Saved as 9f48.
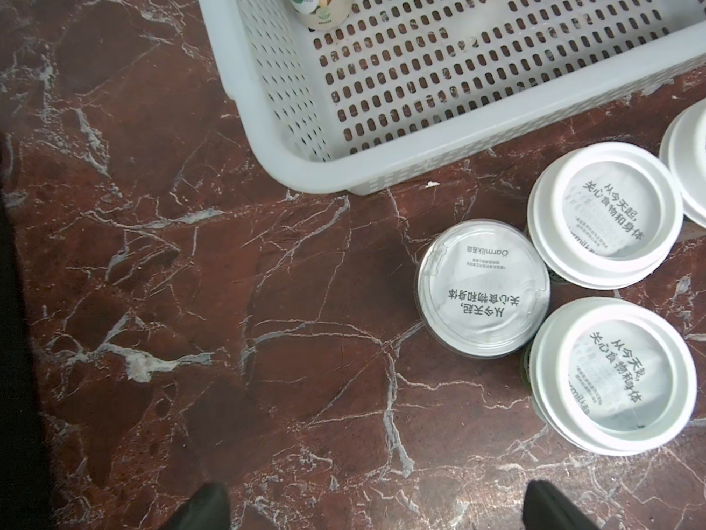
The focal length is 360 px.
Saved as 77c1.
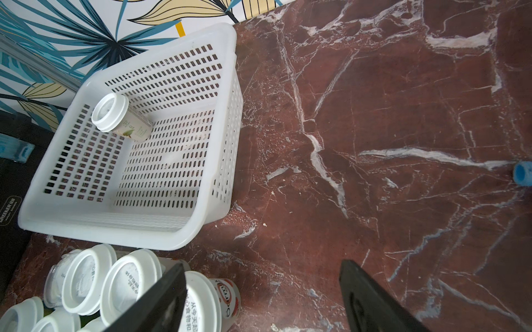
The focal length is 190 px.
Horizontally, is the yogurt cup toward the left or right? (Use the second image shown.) left
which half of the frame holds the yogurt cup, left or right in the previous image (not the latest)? right
